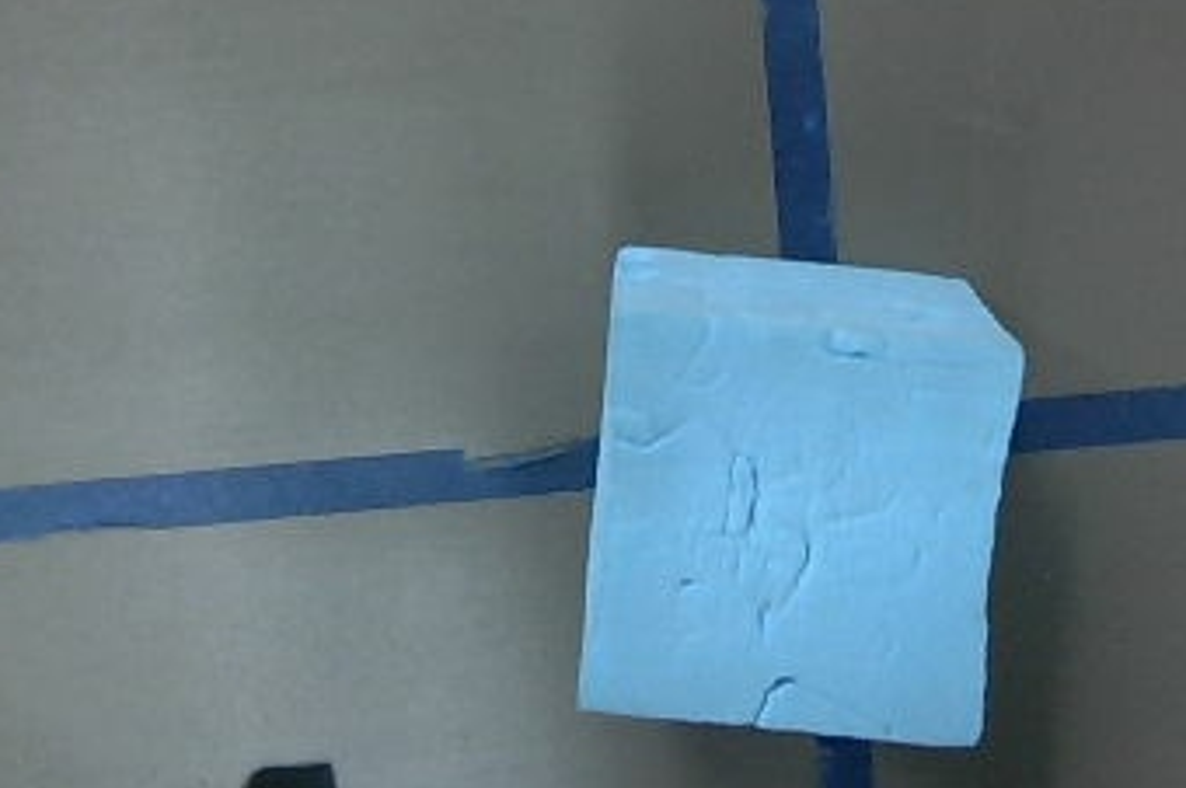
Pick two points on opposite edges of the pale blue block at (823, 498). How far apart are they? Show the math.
Actual size: about 5.8 cm
Edge pixels: (597, 476), (993, 515)
Size in pixels = sqrt((993 - 597)^2 + (515 - 476)^2) = 398 px
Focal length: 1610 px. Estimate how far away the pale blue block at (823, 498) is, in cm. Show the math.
Depth = focal length * actual size / size in pixels = 1610 * 5.8 / 398 = 23.5 cm
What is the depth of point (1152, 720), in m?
0.302
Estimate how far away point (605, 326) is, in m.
0.291
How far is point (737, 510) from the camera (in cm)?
23.6
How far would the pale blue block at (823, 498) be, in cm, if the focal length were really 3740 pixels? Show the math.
Depth = focal length * actual size / size in pixels = 3740 * 5.8 / 398 = 54.5 cm
